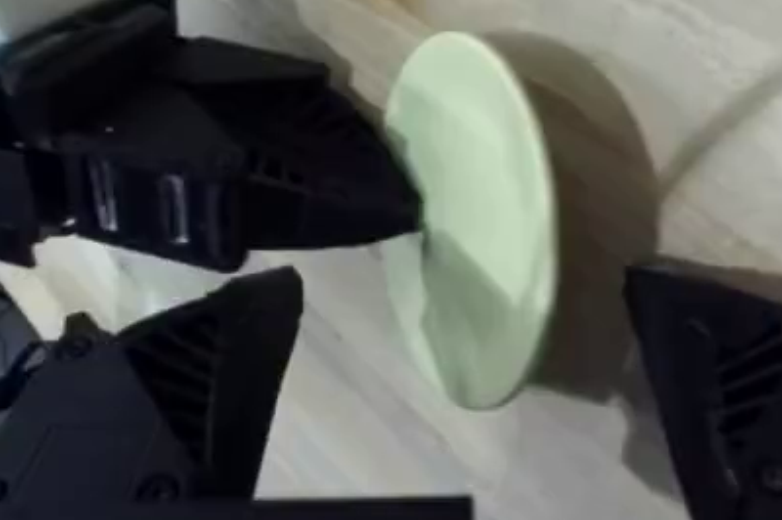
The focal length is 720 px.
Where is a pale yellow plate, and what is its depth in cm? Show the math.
Position in the image: (470, 270)
Opposite edges: (469, 36), (469, 407)
Size in pixels = 407 - 36 = 371 px
True size: about 11.2 cm
Distance from the camera = focal length * true size / size in pixels = 720 * 11.2 / 371 = 21.7 cm
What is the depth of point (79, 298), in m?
0.464
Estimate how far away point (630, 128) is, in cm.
20.5
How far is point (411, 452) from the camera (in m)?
0.292
